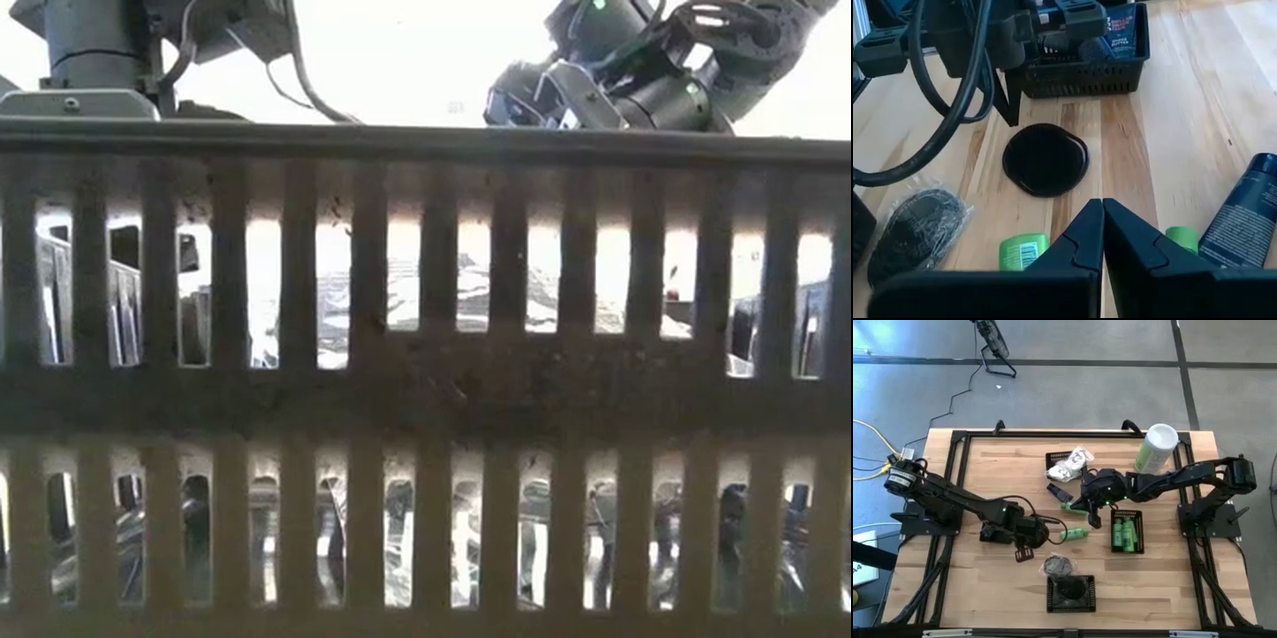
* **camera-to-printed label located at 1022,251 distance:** 204 mm.
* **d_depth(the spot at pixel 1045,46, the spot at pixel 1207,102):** 65 mm.
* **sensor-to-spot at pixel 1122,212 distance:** 90 mm.
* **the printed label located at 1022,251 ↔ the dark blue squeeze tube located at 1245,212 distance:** 162 mm.
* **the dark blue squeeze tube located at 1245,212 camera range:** 198 mm.
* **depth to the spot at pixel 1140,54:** 285 mm.
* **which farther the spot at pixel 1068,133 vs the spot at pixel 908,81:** The spot at pixel 908,81.
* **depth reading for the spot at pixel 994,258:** 233 mm.
